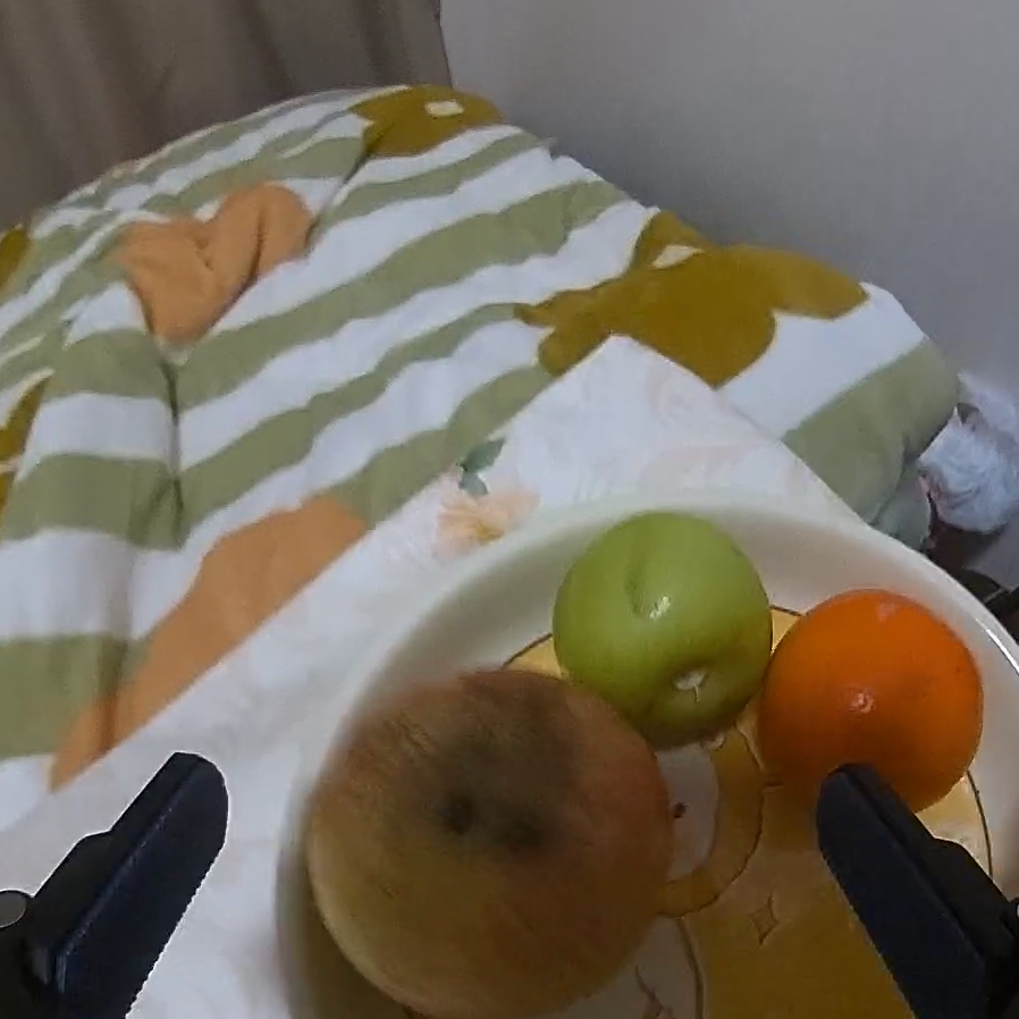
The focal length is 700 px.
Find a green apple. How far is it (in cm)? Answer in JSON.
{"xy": [662, 629], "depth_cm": 14.6}
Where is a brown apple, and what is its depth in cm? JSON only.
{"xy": [491, 850], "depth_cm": 10.6}
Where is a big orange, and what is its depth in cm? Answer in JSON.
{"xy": [872, 697], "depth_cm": 13.7}
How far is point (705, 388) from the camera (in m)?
0.237
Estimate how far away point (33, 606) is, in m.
0.343
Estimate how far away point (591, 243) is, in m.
0.580
